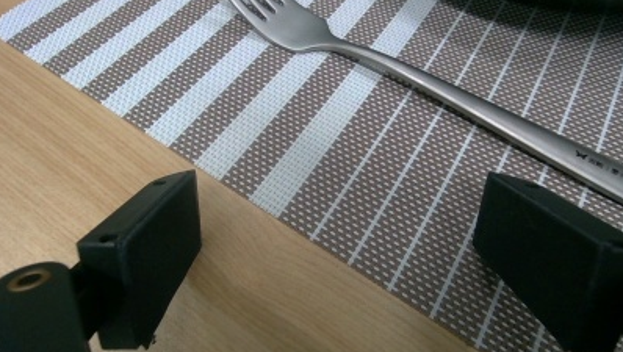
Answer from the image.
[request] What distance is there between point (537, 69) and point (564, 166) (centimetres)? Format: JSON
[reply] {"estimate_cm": 4.5}
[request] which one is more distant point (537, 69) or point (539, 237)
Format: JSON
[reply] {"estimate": "point (537, 69)"}
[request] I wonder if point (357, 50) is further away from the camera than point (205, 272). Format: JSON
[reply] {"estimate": true}
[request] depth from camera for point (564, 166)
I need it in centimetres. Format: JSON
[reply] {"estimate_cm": 11.0}
